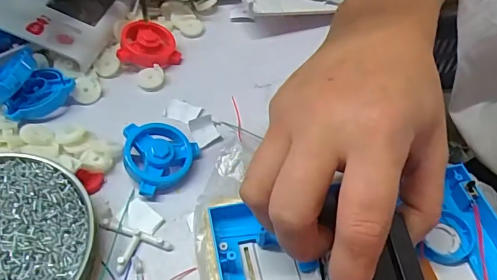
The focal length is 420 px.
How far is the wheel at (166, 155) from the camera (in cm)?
30.8
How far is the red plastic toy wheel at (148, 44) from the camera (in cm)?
38.7
